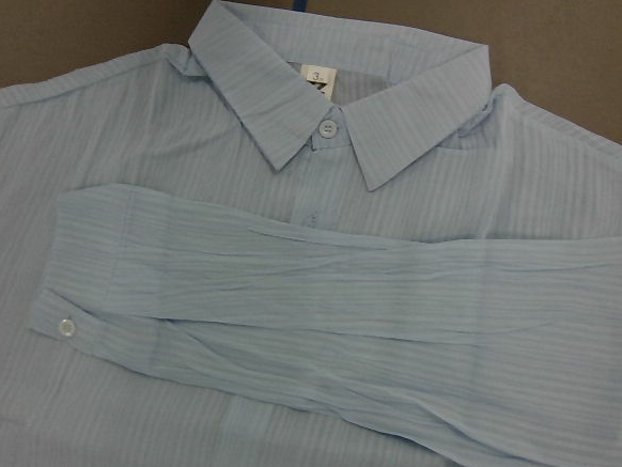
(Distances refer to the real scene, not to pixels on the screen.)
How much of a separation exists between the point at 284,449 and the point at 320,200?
163mm

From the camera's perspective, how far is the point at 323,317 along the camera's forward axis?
32.4 cm

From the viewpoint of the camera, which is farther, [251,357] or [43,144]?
[43,144]

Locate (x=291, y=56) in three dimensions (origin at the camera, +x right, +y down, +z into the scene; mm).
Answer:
(-14, -128, 359)

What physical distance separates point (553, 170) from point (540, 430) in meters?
0.167

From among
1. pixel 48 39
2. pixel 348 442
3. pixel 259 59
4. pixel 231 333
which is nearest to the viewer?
pixel 348 442

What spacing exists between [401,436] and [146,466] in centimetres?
16.3

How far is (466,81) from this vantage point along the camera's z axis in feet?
1.115

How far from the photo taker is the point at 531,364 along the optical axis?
1.005ft

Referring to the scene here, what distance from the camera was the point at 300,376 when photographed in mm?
318

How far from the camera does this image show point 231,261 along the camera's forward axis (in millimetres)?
336

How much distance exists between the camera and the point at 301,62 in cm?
35.7

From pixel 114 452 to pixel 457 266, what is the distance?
25.2cm

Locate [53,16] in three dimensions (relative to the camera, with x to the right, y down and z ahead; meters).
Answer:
(-0.198, -0.167, 0.383)

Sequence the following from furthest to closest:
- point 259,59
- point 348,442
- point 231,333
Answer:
point 259,59 > point 231,333 > point 348,442

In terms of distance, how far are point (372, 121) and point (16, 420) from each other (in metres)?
0.312

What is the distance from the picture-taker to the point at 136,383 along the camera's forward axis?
0.326 m

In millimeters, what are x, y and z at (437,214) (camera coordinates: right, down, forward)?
(85, -13, 329)

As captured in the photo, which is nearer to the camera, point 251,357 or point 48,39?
point 251,357

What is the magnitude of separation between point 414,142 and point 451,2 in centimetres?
11.1

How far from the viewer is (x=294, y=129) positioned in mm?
348

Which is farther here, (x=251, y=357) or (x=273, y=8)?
(x=273, y=8)

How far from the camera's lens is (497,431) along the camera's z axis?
0.972 feet
